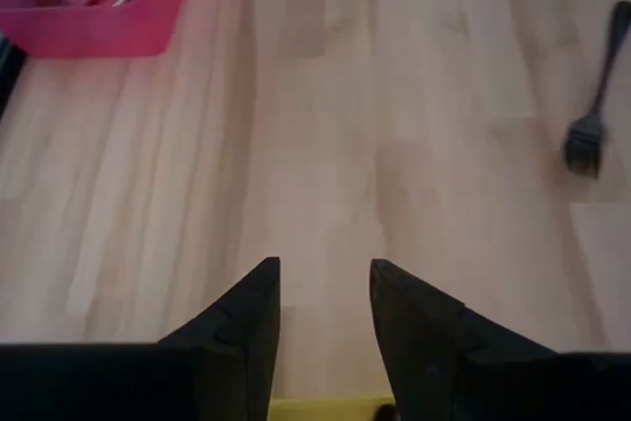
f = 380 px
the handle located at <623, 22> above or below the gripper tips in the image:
above
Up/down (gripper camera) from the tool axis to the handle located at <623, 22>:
up
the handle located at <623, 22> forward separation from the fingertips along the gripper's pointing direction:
28.5 cm
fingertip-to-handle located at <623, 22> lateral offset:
right: 28.3 cm
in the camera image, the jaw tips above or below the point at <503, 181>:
below
